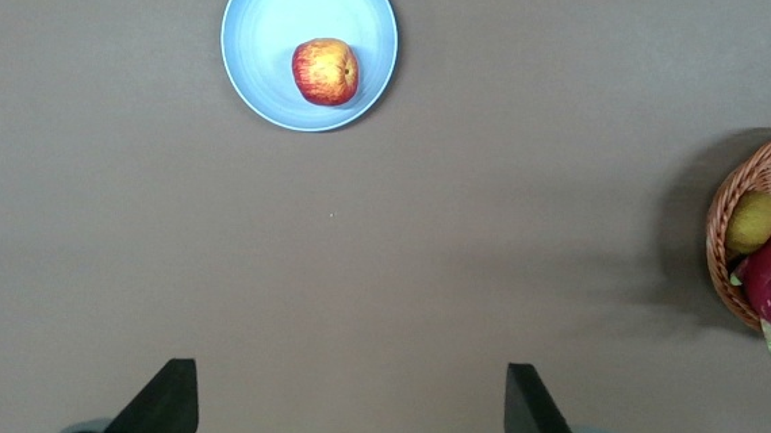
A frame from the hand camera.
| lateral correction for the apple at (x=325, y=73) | Left. |
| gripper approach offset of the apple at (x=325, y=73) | 15.6 in. |
